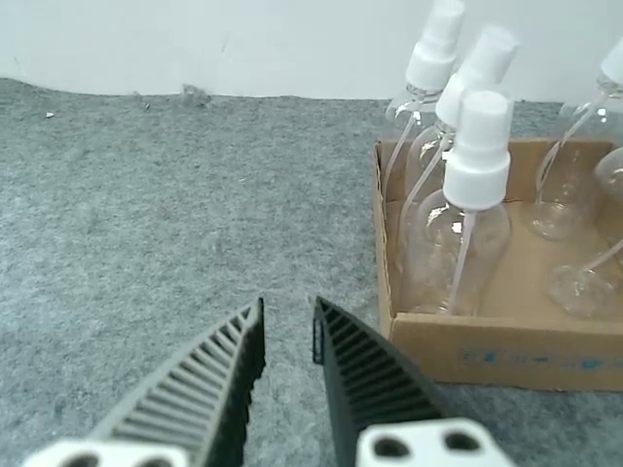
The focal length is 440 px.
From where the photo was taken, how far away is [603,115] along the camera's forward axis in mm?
282

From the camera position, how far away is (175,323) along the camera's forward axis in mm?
271

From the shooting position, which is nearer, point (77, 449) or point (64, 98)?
point (77, 449)

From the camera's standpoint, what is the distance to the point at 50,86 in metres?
0.514

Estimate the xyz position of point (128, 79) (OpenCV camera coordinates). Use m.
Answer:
(-0.208, -0.181, 0.500)

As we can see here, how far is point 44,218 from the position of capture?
343 mm

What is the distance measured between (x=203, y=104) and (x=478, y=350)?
35.8cm

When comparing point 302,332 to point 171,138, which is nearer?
point 302,332

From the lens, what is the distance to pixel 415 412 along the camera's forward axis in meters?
0.085

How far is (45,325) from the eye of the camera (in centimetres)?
27.5

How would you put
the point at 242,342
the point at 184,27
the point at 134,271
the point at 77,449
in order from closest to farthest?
the point at 77,449 → the point at 242,342 → the point at 134,271 → the point at 184,27

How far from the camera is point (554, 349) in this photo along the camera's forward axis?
209mm

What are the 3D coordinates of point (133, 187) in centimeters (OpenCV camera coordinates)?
(-14.7, -4.3, 36.4)

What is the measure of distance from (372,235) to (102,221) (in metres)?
0.205

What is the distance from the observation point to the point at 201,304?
0.919 ft

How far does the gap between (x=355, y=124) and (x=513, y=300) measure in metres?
0.220

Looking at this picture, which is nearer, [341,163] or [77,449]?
[77,449]

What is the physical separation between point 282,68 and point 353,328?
1.384ft

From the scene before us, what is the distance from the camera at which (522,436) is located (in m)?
0.216

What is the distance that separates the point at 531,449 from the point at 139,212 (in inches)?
11.73

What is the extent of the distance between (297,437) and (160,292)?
0.131 m

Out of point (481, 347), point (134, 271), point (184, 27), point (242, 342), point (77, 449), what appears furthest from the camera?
point (184, 27)

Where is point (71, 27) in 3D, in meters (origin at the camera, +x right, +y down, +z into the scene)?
(-0.258, -0.227, 0.474)
